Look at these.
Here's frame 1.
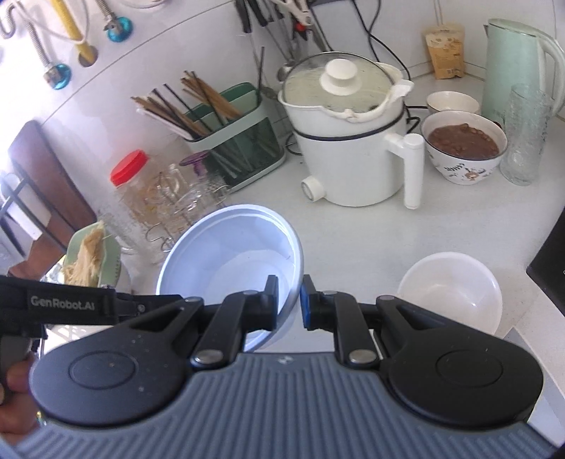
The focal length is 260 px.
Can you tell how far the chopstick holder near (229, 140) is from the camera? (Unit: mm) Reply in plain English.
The chopstick holder near (229, 140) sits about 461 mm away.

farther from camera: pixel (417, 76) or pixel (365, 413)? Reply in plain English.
Looks like pixel (417, 76).

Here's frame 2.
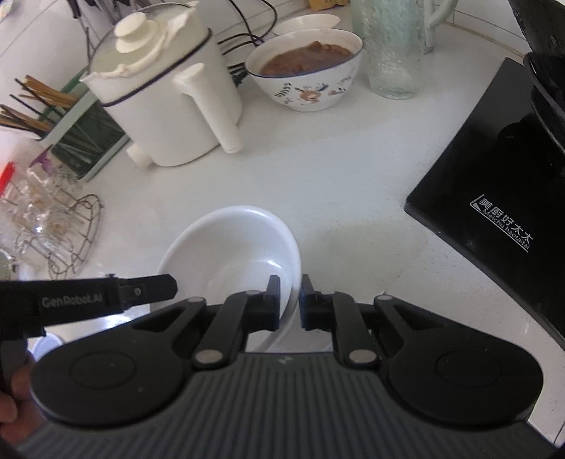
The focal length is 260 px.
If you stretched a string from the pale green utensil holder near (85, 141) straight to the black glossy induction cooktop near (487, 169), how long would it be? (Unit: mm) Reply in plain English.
Somewhere around 605 mm.

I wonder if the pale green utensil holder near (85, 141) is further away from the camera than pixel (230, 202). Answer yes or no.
yes

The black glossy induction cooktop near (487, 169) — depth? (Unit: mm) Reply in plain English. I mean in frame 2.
Roughly 203 mm from the viewpoint.

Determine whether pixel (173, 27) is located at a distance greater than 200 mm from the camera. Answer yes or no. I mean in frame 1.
yes

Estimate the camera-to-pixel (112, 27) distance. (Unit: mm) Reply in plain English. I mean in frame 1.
The camera is 297 mm from pixel (112, 27).

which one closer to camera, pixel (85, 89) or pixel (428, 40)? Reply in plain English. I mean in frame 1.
Closer: pixel (85, 89)

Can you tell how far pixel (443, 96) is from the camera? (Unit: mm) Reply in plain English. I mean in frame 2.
Roughly 282 mm.

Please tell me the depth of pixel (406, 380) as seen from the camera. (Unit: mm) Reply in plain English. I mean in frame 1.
44 mm.

